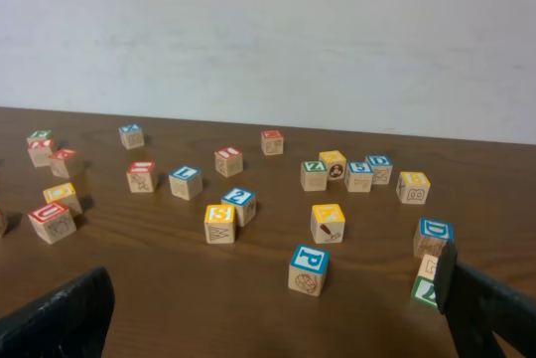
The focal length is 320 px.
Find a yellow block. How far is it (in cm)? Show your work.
Pixel: (329, 214)
Opposite edges: (314, 213), (341, 213)
Size in pixels = 341 - 314 = 27 px
True size ≈ 2.9 cm
Depth = focal length · true size / size in pixels = 320 · 2.9 / 27 = 34.4 cm
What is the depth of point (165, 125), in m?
0.617
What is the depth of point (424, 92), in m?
0.545
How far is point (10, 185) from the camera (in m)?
0.436
